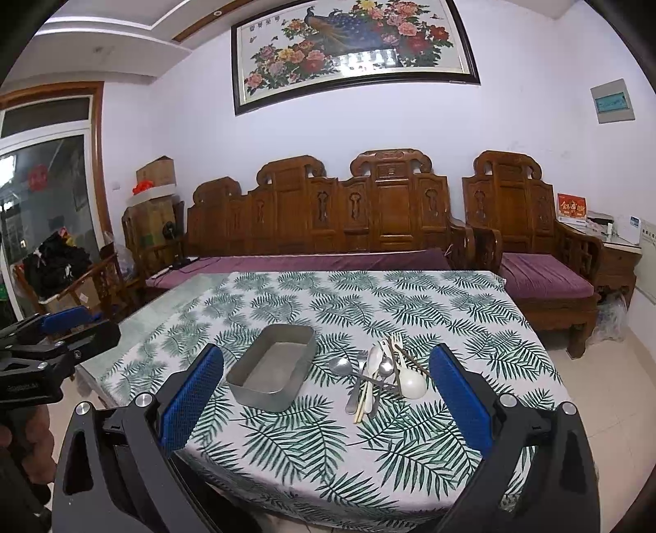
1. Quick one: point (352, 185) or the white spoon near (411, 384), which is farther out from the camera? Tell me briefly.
Farther: point (352, 185)
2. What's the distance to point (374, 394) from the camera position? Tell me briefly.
0.41 meters or so.
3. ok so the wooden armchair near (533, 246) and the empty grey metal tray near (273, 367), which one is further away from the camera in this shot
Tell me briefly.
It would be the wooden armchair.
